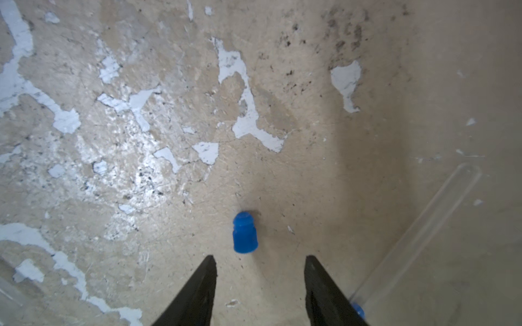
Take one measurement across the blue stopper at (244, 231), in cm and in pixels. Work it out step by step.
Physical span ~ 1.5 cm
Opposite edges: (232, 233), (256, 231)
Span in the image = sqrt((256 - 232)**2 + (233 - 231)**2) = 24 px
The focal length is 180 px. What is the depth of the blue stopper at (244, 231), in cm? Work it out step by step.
Depth = focal length * physical span / span in the image = 180 * 1.5 / 24 = 11.2 cm
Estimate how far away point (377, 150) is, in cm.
13.2
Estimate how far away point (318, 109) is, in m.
0.118
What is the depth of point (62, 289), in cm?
11.6
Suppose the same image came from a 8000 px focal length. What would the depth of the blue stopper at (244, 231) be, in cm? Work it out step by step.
Depth = focal length * physical span / span in the image = 8000 * 1.5 / 24 = 500.0 cm
